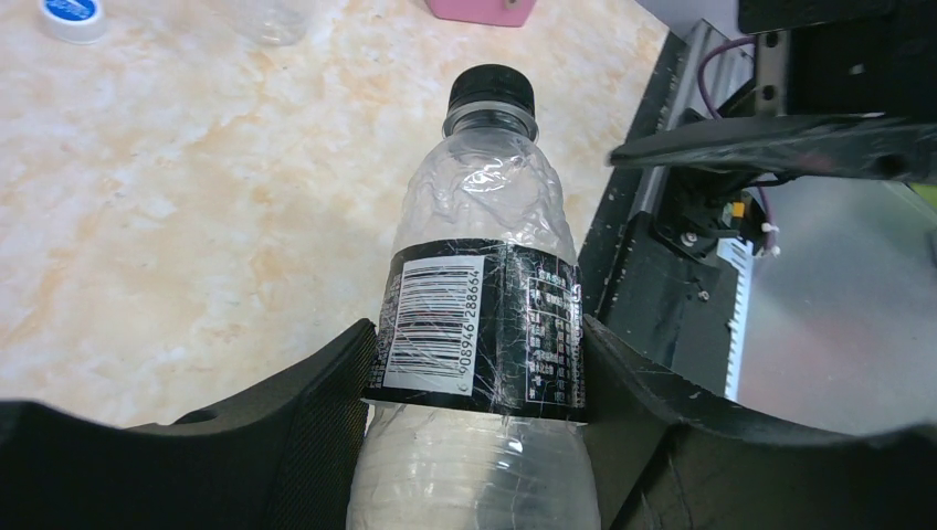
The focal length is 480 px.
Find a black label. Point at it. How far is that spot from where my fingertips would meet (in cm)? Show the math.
Where the fingertips would meet: at (476, 327), depth ≈ 14.9 cm
Black label: at (480, 326), depth ≈ 10.9 cm
Forward = object depth - fingertip depth = 10.9 - 14.9 = -4.0 cm
Right of the fingertips ≈ 0.1 cm
Down from the fingertips ≈ -0.5 cm
Distance = √(forward² + right² + down²) = √((-4.0)² + 0.1² + (-0.5)²) = 4.0 cm
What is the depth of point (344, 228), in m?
0.311
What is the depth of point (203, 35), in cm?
32.9
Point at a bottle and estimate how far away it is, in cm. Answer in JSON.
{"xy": [473, 460], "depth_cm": 9.8}
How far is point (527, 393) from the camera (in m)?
0.105
